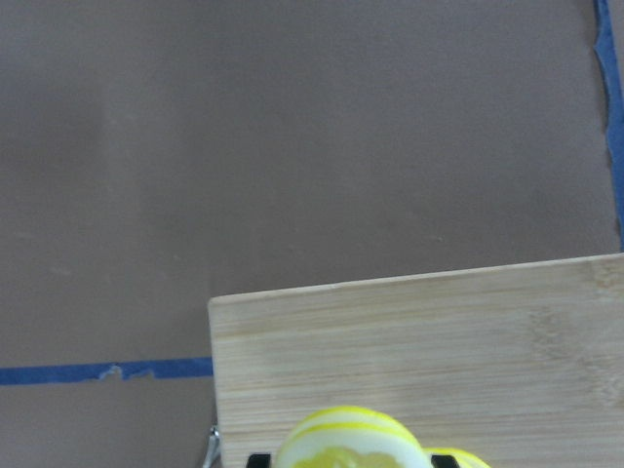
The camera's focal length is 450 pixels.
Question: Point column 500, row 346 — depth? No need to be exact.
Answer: That's 21 centimetres.

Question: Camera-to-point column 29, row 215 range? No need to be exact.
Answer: Its depth is about 27 centimetres.

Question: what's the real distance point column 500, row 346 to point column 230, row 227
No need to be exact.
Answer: They're about 15 centimetres apart.

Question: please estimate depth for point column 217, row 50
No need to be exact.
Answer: 26 centimetres from the camera.

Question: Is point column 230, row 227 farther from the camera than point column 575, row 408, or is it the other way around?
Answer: It's point column 230, row 227.

